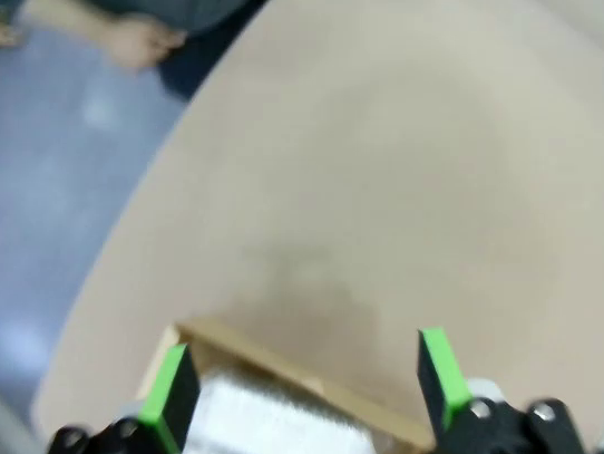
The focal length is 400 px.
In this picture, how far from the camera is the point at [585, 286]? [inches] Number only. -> 14.1
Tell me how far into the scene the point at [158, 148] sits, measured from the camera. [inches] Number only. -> 54.1
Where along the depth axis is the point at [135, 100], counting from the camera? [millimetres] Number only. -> 1405
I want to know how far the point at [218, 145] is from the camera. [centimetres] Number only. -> 40.6
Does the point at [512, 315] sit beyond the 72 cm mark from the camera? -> No.
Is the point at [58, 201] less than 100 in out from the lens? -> Yes.
